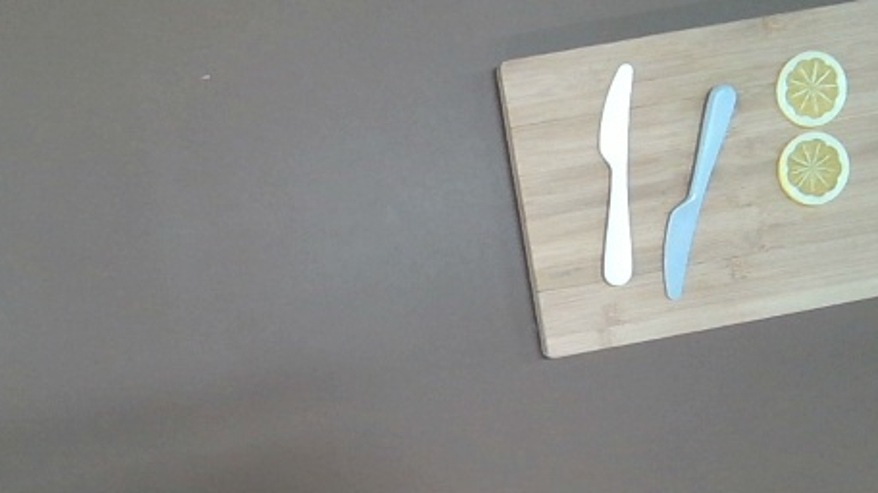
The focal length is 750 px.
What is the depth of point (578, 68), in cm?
58.4
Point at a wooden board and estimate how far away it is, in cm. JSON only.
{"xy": [771, 257], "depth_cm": 60.7}
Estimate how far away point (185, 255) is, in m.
0.59
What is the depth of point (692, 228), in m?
0.60
